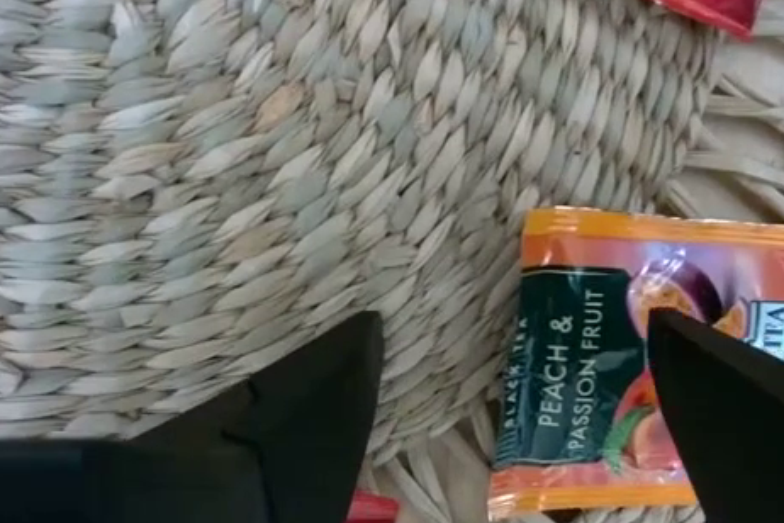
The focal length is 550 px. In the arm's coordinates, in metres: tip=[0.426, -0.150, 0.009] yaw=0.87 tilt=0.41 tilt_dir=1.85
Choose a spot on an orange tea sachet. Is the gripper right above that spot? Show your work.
Orange tea sachet: pixel (745, 275)
Spot straight below the gripper: (519, 338)
Offset right in the picture ≈ 0.049 m
Offset up in the picture ≈ 0.011 m
Picture right, in the arm's axes = (cos(yaw), sin(yaw)) = (cos(0.87), sin(0.87)) = (0.645, 0.764)
Picture up, in the arm's axes = (-sin(yaw), cos(yaw)) = (-0.764, 0.645)
Move = offset right × picture right + offset up × picture up = 0.049 × (0.645, 0.764) + 0.011 × (-0.764, 0.645) = (0.023, 0.045) m
Target = tip + move = (0.426, -0.150) + (0.023, 0.045) = (0.449, -0.105) m
Distance to move = √(0.023² + 0.045²) = 0.051 m
Lined up (within 0.02 m)? 0.051 ≥ 0.02, so no
